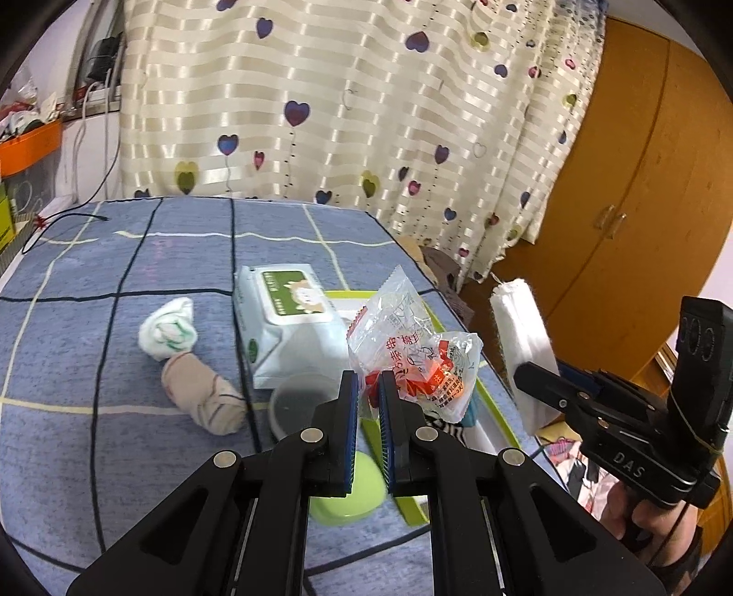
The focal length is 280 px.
What's farther from the viewpoint: the spot at column 232, row 212 or the spot at column 319, row 501?
spot at column 232, row 212

Quick one: the spot at column 594, row 344 or the spot at column 319, row 212, which is farther out from the camera?
spot at column 594, row 344

Work out how far the spot at column 317, row 205 is from the camera's viewpoint. In centimeters, please. A rough figure will do. Number only.
62

Give the depth of the spot at column 313, row 102 relative to the camera. In centimeters, please. A rough figure will do. Number only.
51

Distance of the spot at column 508, row 238 from the lens? In centimeters, please. A rough figure will do. Number only.
93

